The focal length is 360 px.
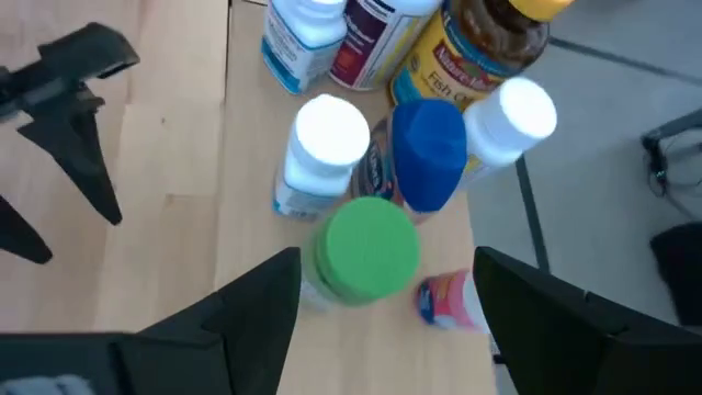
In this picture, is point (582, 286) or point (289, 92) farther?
point (582, 286)

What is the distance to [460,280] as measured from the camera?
203 millimetres

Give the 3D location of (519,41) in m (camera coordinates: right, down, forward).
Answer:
(0.102, -0.097, 0.215)

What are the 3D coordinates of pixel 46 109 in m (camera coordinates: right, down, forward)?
(-0.165, -0.049, 0.189)

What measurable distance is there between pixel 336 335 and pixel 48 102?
0.210m

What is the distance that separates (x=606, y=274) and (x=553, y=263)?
322 mm

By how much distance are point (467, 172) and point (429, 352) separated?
0.129m

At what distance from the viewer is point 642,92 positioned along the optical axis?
88.76 inches

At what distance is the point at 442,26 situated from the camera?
22.4 centimetres

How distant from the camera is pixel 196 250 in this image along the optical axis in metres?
0.349

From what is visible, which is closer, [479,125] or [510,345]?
[510,345]

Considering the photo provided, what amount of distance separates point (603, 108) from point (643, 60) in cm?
72.1

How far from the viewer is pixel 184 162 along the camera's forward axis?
37.0 centimetres

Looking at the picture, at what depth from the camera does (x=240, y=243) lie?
22.5 centimetres

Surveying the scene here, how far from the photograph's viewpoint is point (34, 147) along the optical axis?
1.077 feet

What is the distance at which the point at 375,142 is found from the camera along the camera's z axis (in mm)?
225

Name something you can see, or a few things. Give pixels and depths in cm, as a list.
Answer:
- pink-labelled bottle (450, 298): 20.7 cm

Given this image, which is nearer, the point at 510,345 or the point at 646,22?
the point at 510,345
